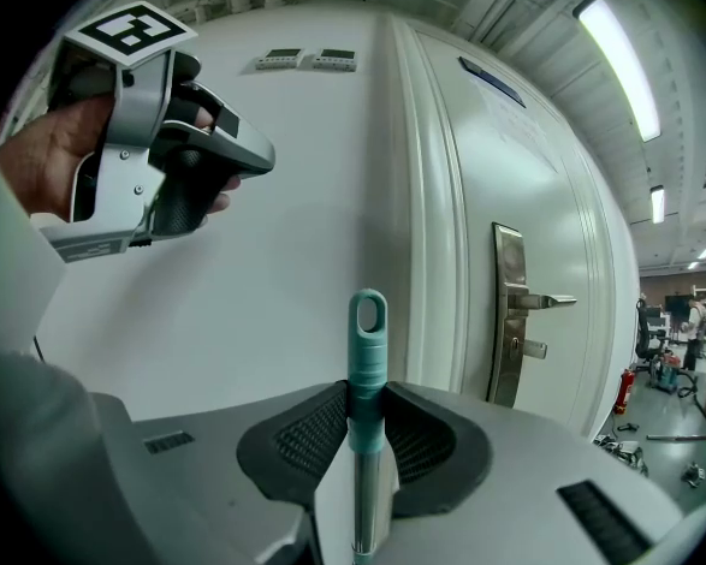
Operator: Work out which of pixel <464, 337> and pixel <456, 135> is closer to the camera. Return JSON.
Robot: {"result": "pixel <464, 337>"}
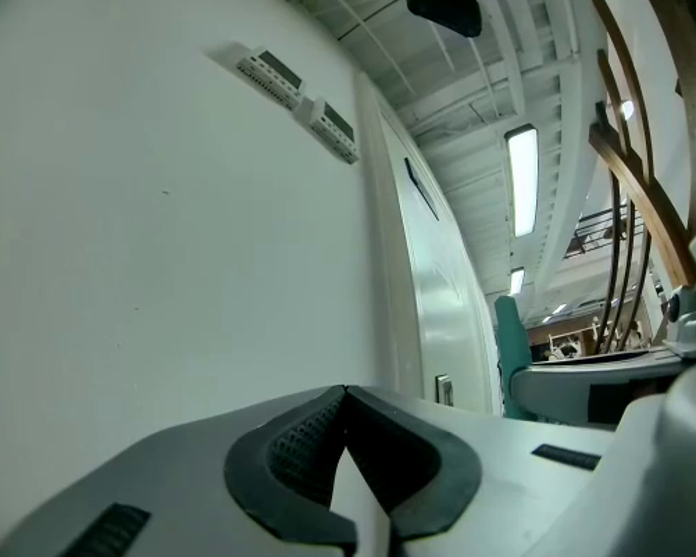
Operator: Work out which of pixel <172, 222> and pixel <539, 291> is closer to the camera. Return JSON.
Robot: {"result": "pixel <172, 222>"}
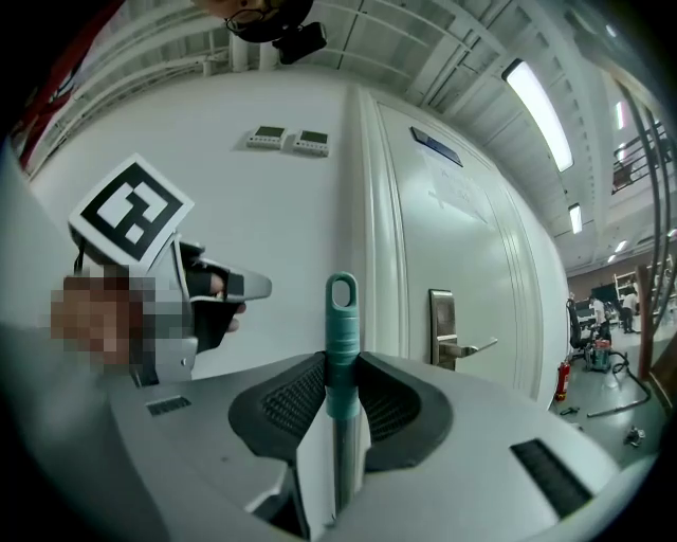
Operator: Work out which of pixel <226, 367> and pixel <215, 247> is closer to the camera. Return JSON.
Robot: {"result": "pixel <226, 367>"}
